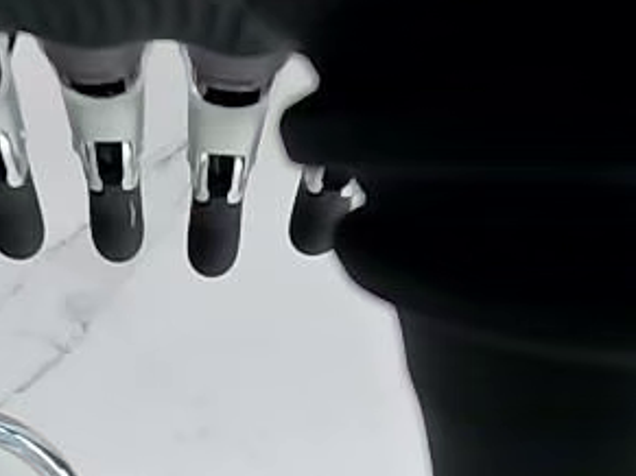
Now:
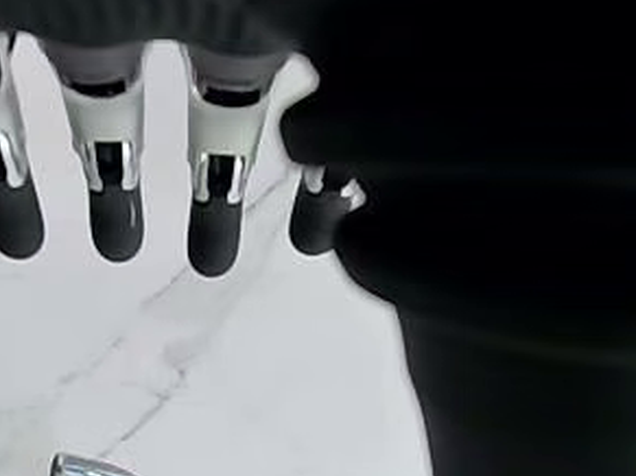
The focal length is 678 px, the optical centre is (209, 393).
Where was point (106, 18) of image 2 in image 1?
on the gripper
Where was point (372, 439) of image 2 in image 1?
[275, 403]
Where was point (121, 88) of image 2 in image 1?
on the gripper
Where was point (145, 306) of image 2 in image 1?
[46, 254]
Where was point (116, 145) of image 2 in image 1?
on the gripper
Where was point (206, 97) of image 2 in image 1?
on the gripper
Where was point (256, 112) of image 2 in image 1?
on the gripper
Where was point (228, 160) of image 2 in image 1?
on the gripper
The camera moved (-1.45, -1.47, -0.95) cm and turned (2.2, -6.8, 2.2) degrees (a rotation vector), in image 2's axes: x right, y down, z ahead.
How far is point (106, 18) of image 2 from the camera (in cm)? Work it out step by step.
Same point in image 1: it moves with the camera, so can't triangulate
Depth by eye ≈ 7.5 cm
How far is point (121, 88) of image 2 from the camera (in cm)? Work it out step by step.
Same point in image 1: it moves with the camera, so can't triangulate
Depth by eye ≈ 12.4 cm
